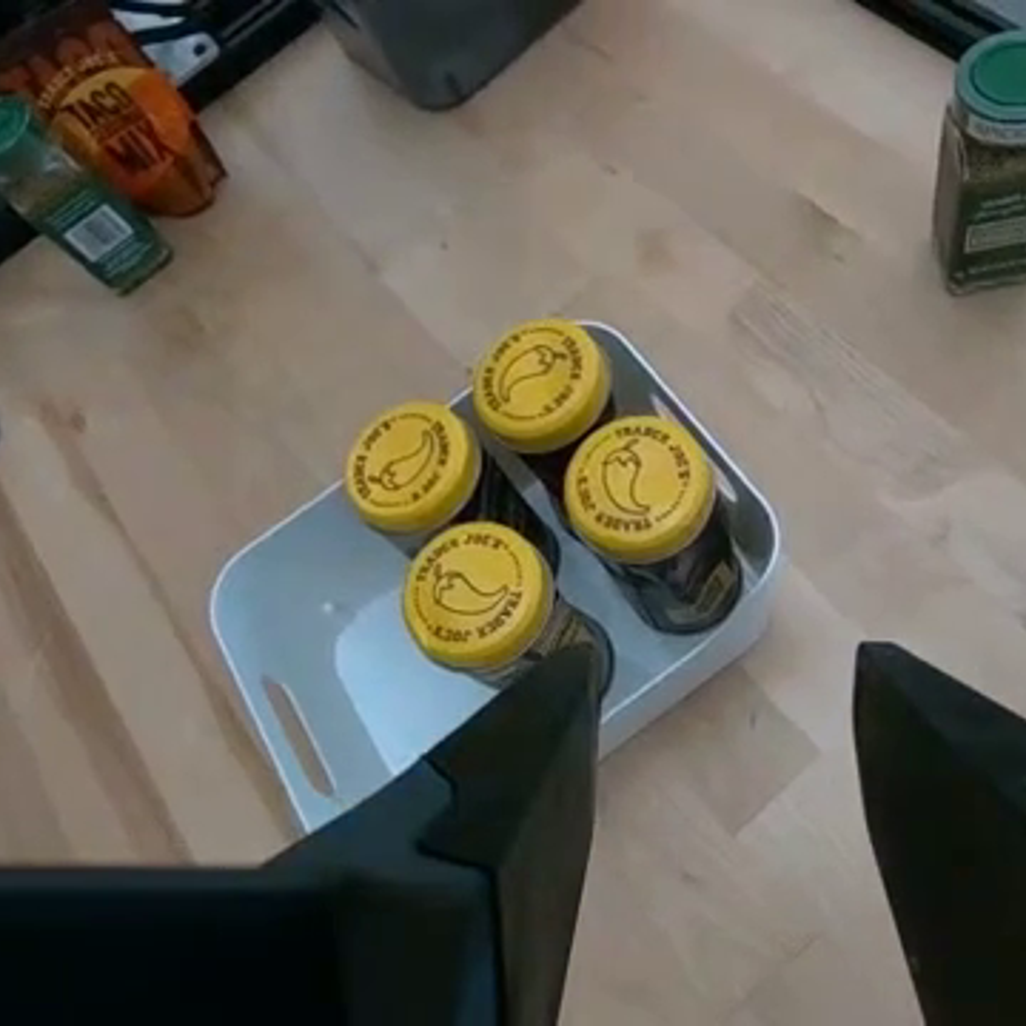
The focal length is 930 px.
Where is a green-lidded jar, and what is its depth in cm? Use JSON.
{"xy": [9, 152], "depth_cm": 45.1}
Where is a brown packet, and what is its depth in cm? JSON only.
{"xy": [72, 61], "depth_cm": 48.0}
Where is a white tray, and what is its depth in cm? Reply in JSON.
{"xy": [312, 636], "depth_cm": 41.1}
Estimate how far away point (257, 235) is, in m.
0.54
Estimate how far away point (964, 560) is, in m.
0.38
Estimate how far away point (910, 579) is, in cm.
38.4
